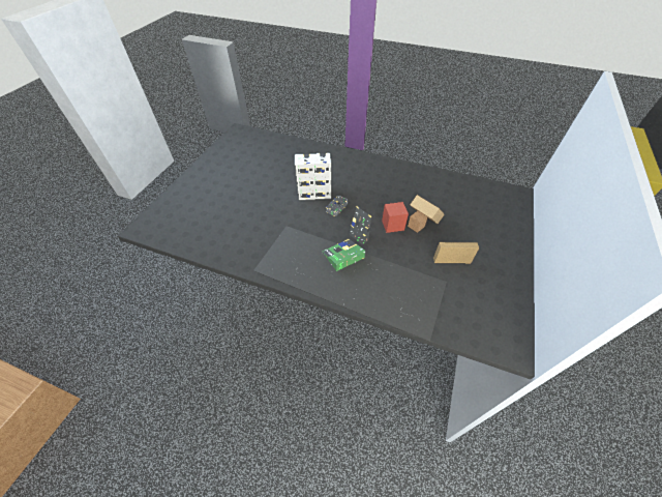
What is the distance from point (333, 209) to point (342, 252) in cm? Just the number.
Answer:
23
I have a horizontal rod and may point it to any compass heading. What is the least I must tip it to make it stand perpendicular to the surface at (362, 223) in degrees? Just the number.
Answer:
14
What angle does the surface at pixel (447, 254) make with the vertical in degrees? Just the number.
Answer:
0
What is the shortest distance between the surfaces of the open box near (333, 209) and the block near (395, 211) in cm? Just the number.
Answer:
16
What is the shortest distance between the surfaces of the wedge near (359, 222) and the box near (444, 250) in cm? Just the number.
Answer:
23
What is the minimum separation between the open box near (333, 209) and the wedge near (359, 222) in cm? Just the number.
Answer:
10
